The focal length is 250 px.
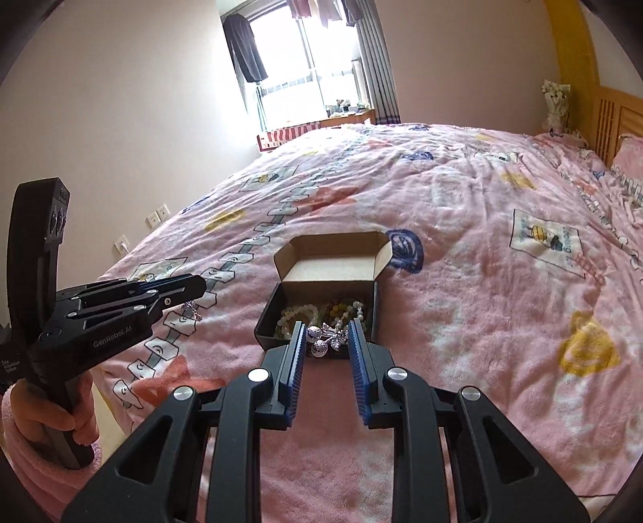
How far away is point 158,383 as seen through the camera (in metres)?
0.272

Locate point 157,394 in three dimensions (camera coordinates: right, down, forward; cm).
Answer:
(-24.3, 18.8, 26.3)

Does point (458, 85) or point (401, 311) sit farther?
point (458, 85)

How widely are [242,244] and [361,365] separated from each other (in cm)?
49.5

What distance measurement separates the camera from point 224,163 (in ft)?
6.313

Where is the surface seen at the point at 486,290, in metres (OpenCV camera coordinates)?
(0.245, 0.038, 0.314)

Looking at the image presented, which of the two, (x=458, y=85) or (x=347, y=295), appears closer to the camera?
(x=347, y=295)

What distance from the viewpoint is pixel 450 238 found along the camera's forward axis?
16.18 inches

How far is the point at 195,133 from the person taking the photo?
1575 millimetres

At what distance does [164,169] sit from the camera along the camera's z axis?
4.614 ft

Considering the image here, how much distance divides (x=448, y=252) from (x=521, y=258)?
0.461 feet

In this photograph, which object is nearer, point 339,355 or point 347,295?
point 339,355

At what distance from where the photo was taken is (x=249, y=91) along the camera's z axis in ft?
8.006

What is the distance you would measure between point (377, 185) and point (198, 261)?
0.496m

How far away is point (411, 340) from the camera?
283 mm

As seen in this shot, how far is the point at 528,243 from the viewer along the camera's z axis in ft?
1.146

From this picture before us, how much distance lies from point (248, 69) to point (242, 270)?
264.4cm
